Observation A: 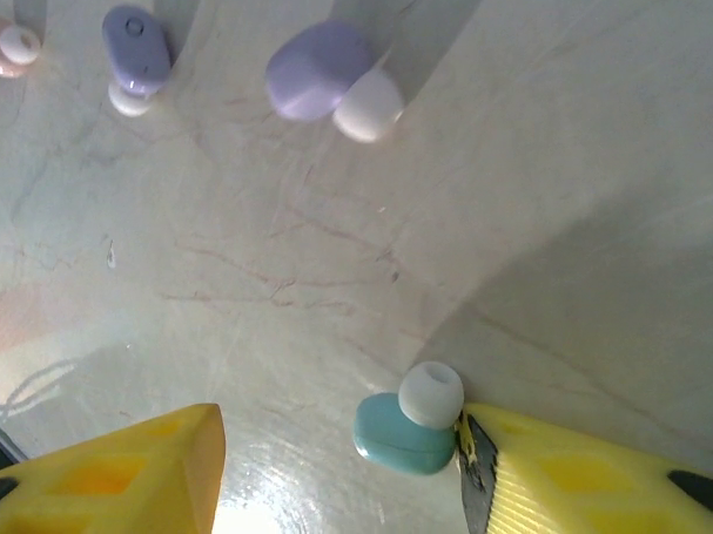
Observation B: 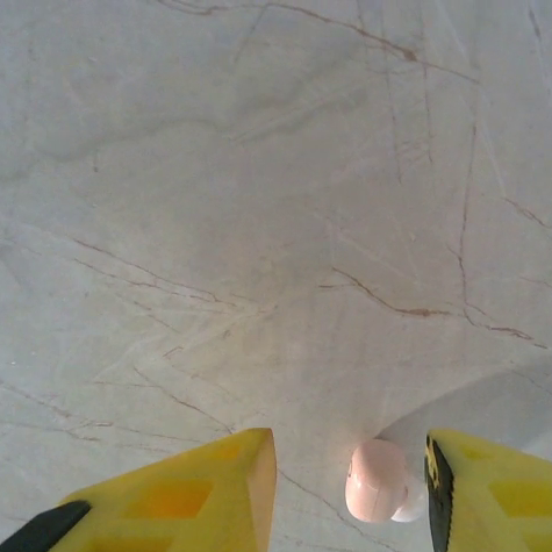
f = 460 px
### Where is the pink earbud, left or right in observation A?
left

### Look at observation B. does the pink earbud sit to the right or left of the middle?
right

